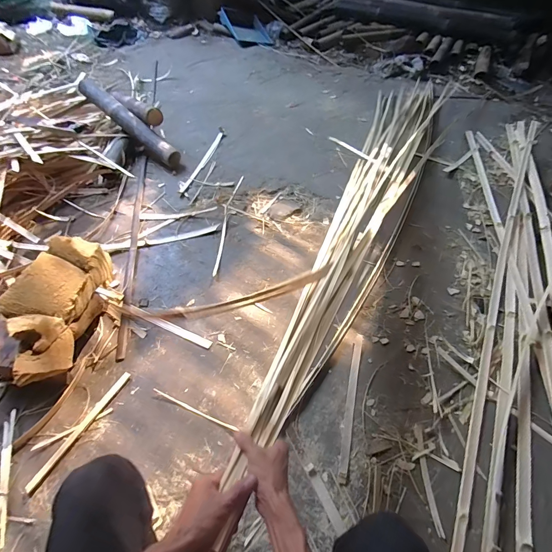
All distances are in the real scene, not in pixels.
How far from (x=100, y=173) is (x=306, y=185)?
821mm

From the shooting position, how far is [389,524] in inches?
17.32

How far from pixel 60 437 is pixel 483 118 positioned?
1.955 metres

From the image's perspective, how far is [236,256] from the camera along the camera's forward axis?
104.9cm

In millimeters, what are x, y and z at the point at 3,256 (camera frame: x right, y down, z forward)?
(-861, -60, 1018)

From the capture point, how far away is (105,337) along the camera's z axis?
876mm

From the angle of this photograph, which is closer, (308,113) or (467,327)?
(467,327)

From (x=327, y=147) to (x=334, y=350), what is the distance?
931 mm

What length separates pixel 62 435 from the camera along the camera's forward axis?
2.397ft

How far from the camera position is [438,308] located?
0.896 meters

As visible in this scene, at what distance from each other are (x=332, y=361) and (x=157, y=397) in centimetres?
44.3

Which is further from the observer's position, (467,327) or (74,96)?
(74,96)

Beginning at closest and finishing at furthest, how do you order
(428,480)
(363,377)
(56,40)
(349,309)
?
1. (428,480)
2. (363,377)
3. (349,309)
4. (56,40)

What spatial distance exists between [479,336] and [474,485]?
0.349 meters

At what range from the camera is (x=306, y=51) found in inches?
81.30

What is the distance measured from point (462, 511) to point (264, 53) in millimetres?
2336

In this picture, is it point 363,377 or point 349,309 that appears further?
point 349,309

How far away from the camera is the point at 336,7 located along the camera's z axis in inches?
88.66

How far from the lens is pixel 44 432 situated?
0.738 m

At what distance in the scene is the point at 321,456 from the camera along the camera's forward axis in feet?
2.283

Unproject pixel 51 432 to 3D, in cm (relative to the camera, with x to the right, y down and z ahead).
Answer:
(-51.4, 36.0, 73.7)

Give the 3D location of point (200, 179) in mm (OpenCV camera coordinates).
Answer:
(-303, -389, 1289)

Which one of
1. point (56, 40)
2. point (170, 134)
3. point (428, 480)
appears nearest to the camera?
point (428, 480)
